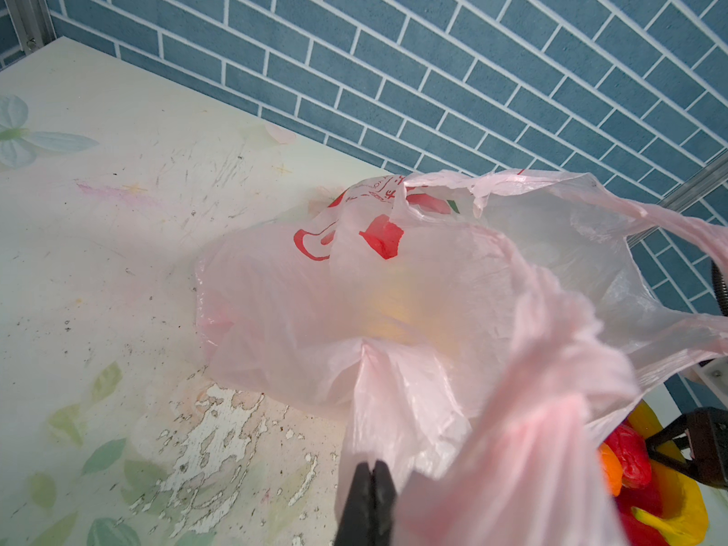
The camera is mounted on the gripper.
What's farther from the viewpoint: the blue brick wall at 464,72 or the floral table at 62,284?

the blue brick wall

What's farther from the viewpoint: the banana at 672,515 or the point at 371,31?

the point at 371,31

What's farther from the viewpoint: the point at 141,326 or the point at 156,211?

the point at 156,211

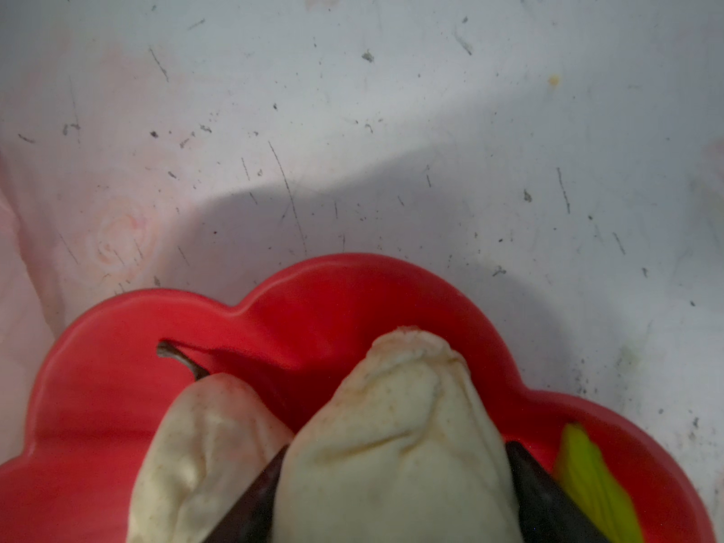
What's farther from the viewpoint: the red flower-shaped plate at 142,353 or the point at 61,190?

the point at 61,190

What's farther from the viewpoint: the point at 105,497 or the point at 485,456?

the point at 105,497

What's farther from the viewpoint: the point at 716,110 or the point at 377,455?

the point at 716,110

